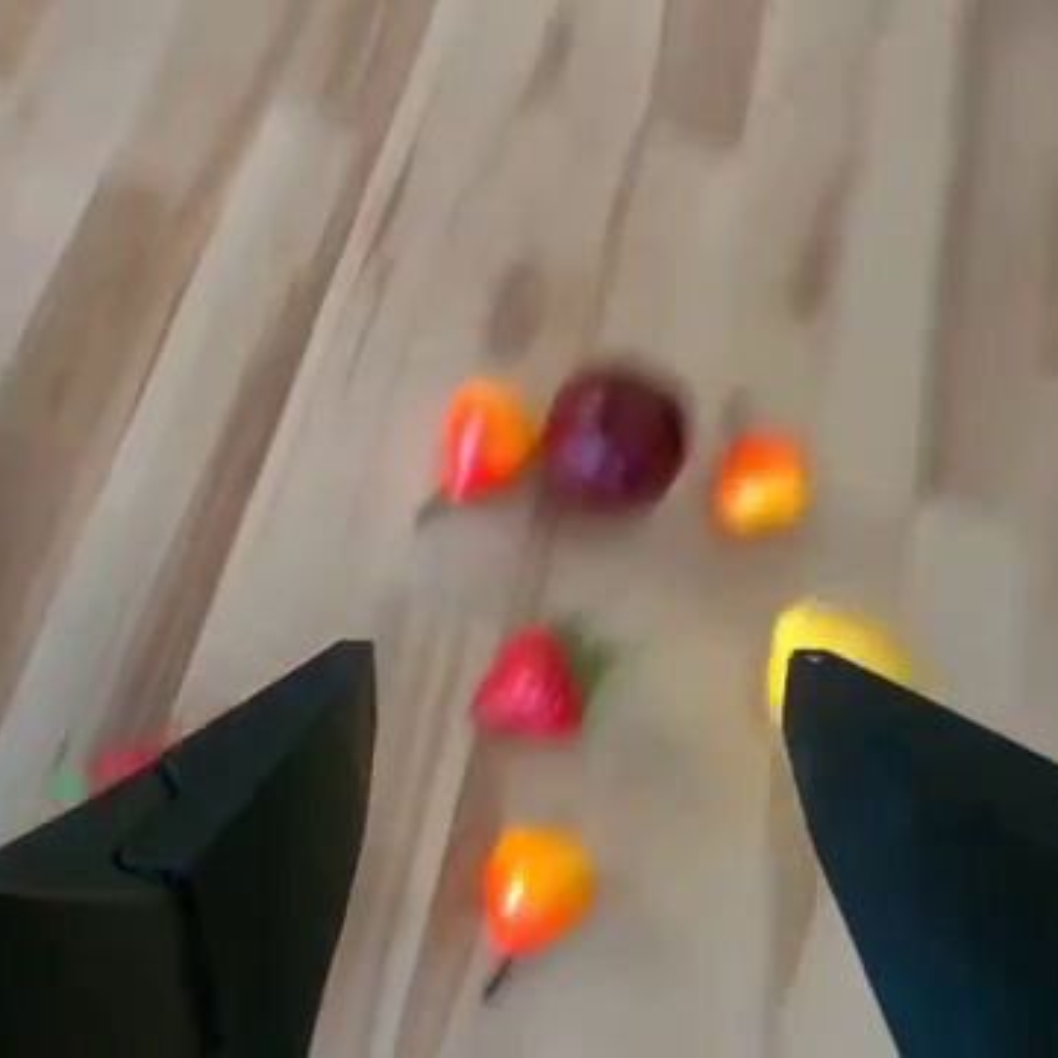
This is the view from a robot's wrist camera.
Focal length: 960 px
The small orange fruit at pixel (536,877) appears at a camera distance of 25.5 centimetres.
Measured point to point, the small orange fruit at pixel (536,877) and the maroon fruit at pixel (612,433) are 12.8 centimetres apart.
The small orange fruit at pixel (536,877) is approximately 3.0 centimetres in width.
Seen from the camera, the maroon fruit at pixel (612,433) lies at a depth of 28.5 centimetres.
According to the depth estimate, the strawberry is 26.9 centimetres from the camera.
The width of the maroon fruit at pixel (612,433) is 4.4 centimetres.
